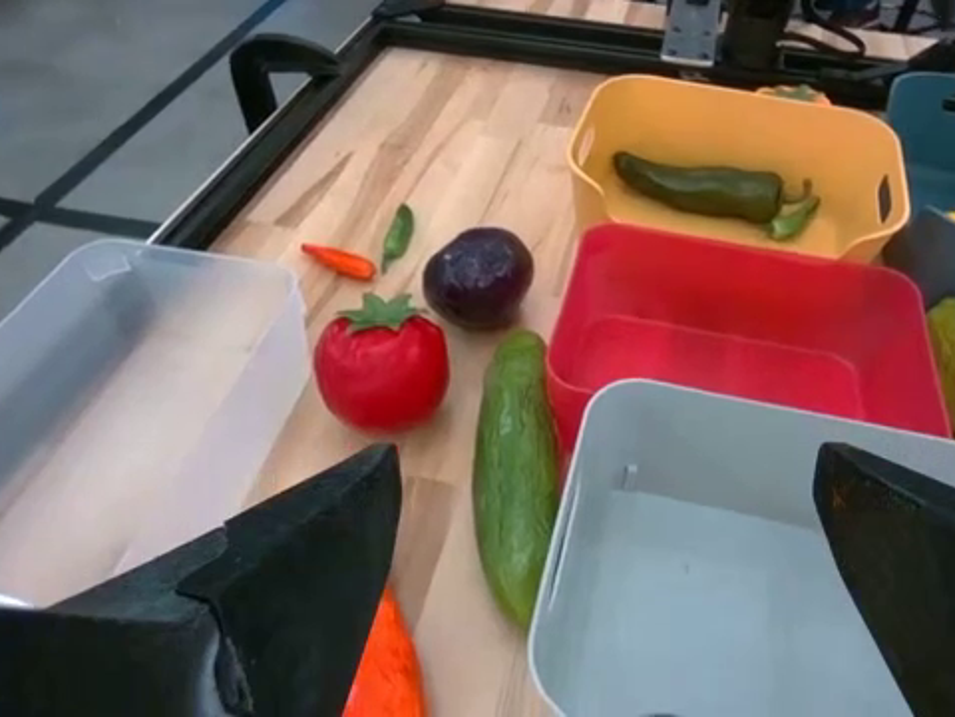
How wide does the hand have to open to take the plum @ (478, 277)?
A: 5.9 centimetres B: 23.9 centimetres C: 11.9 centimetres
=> A
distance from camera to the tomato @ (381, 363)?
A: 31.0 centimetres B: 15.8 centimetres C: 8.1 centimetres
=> A
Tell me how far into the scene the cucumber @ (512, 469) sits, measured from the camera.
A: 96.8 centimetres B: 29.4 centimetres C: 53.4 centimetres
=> B
